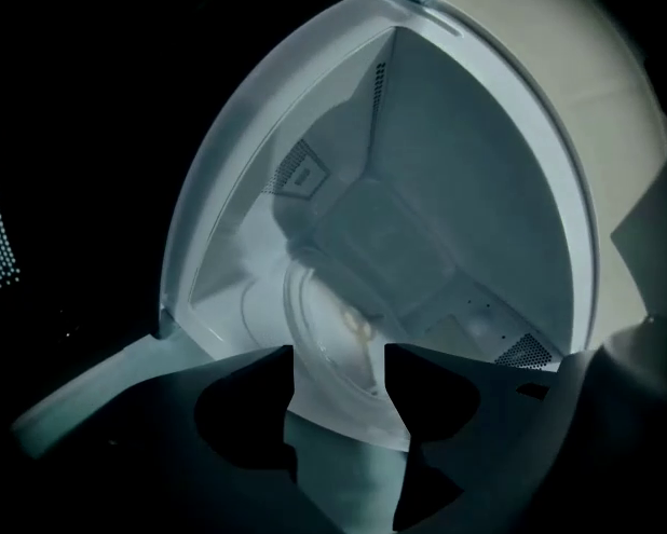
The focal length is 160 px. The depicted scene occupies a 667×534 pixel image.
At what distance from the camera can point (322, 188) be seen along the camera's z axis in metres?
0.227

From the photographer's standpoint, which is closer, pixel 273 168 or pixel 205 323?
pixel 273 168

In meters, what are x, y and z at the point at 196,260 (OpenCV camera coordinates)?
(-0.065, -0.003, 0.065)

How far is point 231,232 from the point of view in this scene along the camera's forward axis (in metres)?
0.074

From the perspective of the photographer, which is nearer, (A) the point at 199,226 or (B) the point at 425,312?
(A) the point at 199,226

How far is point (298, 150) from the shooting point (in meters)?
0.110

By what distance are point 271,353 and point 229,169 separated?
0.083 m

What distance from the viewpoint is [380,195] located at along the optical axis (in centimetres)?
26.8

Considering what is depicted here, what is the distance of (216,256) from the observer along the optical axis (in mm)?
76

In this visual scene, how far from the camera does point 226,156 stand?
0.046 meters

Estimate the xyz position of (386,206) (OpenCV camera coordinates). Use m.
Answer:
(0.095, -0.108, 0.273)

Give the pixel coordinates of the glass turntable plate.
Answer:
(329, 327)

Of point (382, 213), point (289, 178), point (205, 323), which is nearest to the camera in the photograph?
point (205, 323)

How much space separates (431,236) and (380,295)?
6.06 inches

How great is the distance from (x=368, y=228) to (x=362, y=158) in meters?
0.133

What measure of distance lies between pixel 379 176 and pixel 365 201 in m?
0.050

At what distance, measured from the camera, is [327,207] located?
277 mm

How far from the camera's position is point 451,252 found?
0.261m
